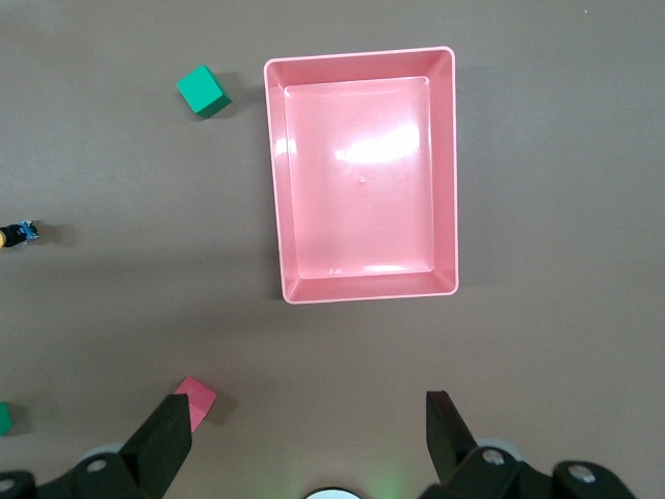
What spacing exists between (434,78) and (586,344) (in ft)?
1.61

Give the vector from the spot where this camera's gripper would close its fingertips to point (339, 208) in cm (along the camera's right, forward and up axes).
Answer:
(1.8, 46.5, 12.6)

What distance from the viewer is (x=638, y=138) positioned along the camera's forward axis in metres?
0.60

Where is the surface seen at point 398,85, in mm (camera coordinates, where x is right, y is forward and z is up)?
(94, 594, 245)

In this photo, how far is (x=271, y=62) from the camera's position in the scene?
50.9 centimetres

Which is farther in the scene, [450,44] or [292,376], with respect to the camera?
[292,376]

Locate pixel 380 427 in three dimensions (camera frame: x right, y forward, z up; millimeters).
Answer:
(80, 694, -306)

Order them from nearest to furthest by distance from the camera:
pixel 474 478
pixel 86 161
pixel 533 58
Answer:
pixel 474 478 < pixel 533 58 < pixel 86 161

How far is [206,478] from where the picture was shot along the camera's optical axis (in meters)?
0.72

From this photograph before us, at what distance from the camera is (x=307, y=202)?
62.9 centimetres

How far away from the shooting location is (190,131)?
2.018ft

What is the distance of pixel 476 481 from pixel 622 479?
842 millimetres

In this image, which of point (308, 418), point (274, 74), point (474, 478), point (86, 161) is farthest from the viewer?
point (308, 418)

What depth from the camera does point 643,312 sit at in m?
0.65

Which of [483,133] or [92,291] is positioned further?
[92,291]

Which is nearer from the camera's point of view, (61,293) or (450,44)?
(450,44)

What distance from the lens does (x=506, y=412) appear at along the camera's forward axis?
68.3 cm

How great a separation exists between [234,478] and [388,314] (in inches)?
16.26

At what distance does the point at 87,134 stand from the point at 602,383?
92.7cm

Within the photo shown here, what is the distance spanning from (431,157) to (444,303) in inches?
9.13

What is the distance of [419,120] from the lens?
1.973ft

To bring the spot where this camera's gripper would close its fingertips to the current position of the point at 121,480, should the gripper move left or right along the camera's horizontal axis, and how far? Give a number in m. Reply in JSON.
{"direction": "left", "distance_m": 0.041}

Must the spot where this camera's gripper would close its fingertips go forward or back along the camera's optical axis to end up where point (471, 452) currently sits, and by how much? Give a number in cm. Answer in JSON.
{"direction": "back", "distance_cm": 5.4}

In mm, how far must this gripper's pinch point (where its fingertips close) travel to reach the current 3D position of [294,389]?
554

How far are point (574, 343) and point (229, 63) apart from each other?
27.71 inches

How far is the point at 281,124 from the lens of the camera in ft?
1.91

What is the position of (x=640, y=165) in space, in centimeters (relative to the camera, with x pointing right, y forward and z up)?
(46.5, 60.5, 13.0)
